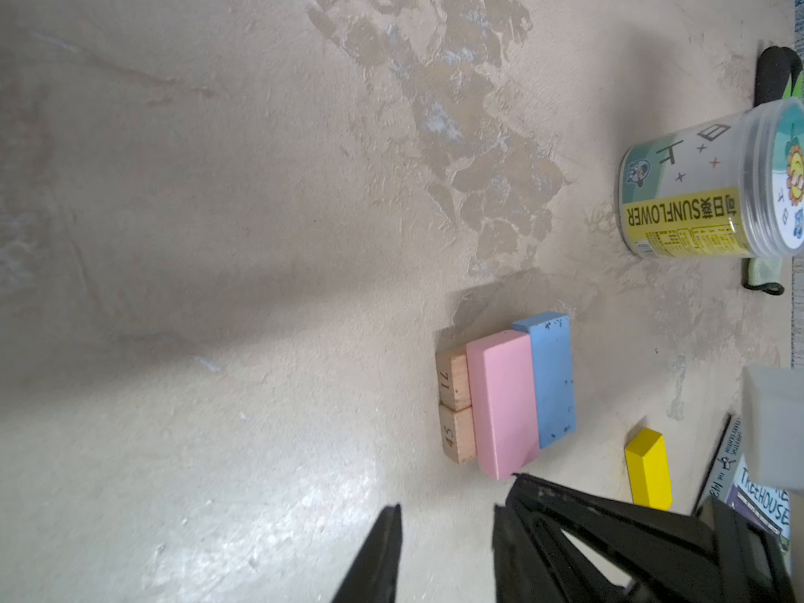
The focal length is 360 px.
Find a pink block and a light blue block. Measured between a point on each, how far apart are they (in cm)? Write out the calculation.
Pink block: pixel (499, 355), depth ≈ 16.7 cm
Light blue block: pixel (546, 327), depth ≈ 18.3 cm
Gap in the image plane ≈ 2.8 cm
Depth gap = 18.3 - 16.7 = 1.6 cm
Distance = √(gap in the image plane² + depth gap²) = √(2.8² + 1.6²) = 3.2 cm
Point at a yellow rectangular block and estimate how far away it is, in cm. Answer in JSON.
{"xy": [647, 449], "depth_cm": 27.2}
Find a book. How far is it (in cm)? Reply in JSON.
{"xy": [762, 503], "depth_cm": 37.3}
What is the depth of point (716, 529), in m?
0.149
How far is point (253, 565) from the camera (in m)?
0.142
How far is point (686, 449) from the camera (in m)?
0.337
